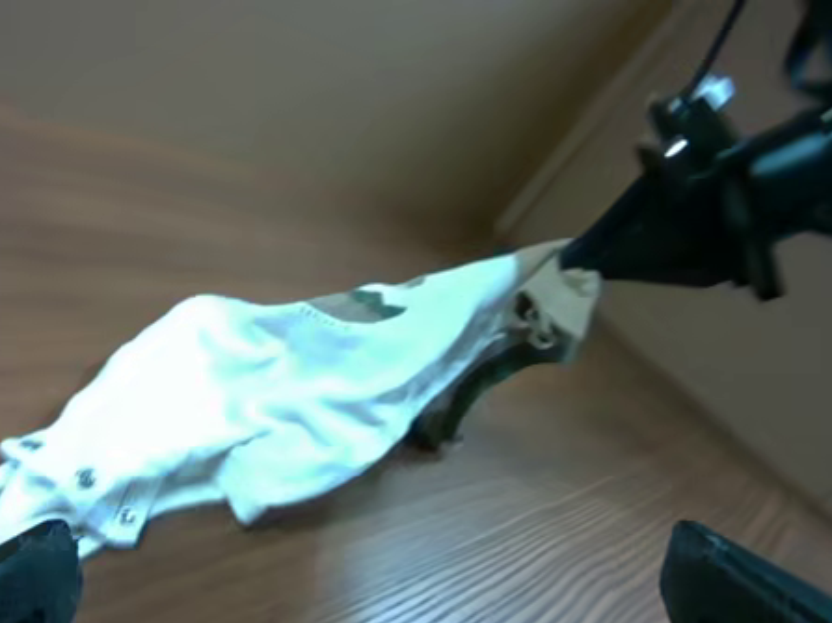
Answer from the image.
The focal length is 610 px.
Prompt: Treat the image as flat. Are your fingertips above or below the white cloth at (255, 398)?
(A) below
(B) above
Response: (A) below

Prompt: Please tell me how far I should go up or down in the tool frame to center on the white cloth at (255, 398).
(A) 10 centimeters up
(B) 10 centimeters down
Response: (B) 10 centimeters down

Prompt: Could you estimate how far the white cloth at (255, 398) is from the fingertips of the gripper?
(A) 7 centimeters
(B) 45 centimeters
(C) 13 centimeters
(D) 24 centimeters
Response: (D) 24 centimeters

